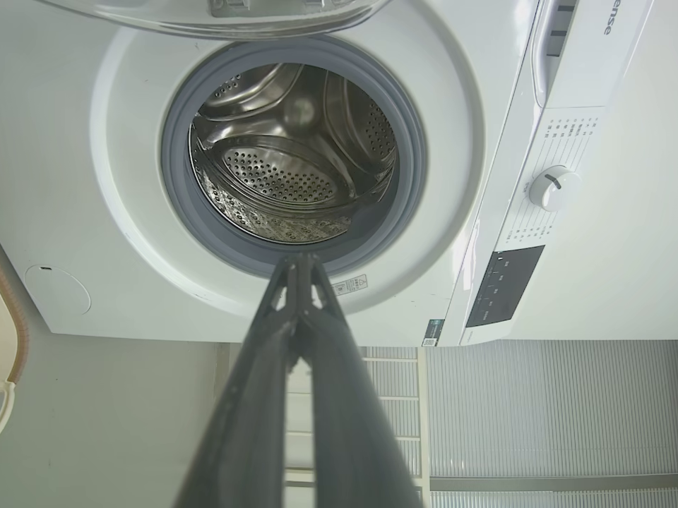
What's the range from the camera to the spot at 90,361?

Maybe 0.753 m.

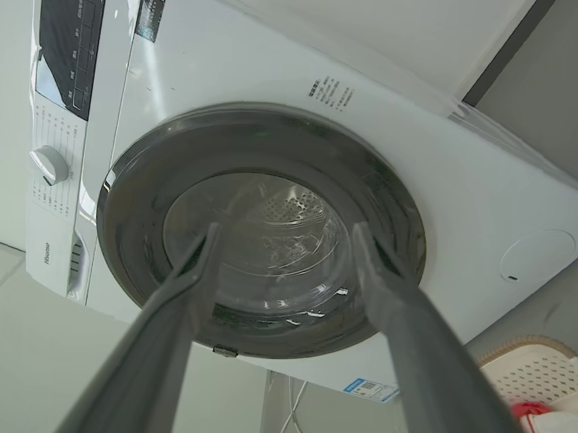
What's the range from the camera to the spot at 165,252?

Maybe 0.544 m.

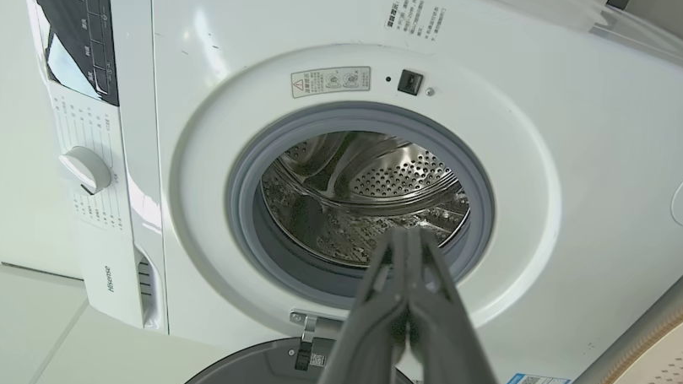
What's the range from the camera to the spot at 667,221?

Maybe 0.469 m.

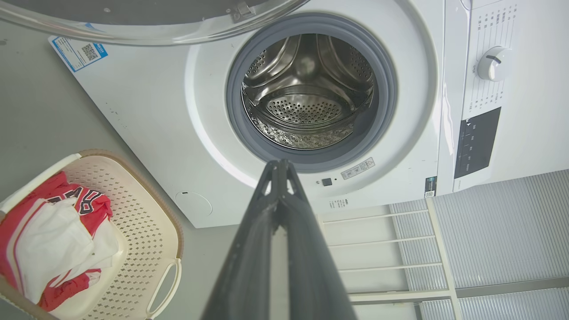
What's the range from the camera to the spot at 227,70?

Maybe 0.434 m.

